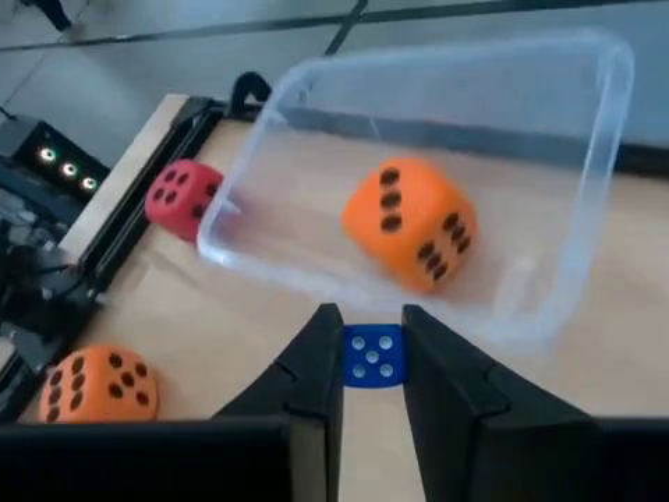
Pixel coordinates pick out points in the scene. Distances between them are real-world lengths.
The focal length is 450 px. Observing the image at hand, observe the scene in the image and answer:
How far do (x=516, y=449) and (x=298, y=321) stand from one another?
40.0 cm

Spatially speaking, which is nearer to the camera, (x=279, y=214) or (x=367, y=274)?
(x=367, y=274)

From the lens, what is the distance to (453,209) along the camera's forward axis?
1.119 ft

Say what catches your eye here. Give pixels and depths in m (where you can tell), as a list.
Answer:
- clear tub (593, 209)
- tiny blue die (374, 354): 0.097 m
- orange die (411, 222): 0.338 m

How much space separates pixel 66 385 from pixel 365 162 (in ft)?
1.248

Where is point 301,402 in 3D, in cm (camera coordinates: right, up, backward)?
(-0.5, -2.1, -6.2)

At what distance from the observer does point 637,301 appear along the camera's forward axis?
317mm

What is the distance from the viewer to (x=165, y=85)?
9.198 feet

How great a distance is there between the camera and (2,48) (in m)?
4.628

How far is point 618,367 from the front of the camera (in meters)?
0.305

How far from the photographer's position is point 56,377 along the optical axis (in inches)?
17.90

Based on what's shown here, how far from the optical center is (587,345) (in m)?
0.319

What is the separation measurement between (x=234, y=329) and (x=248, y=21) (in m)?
2.683

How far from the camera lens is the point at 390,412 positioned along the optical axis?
1.188ft

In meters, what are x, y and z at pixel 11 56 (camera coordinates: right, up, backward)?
(-3.420, 2.061, -4.714)

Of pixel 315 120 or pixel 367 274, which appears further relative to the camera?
pixel 315 120

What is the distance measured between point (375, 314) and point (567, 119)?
0.233 m

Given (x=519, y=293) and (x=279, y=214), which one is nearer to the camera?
(x=519, y=293)
